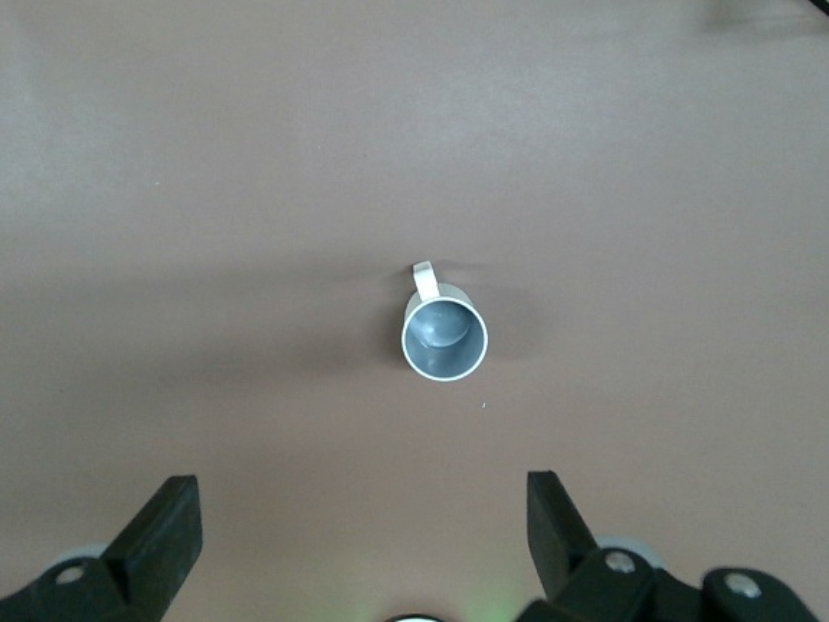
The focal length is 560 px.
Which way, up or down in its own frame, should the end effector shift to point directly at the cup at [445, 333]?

Down.

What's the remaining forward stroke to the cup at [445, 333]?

Roughly 43.5 centimeters.

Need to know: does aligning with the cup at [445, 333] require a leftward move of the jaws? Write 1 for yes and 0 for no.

0

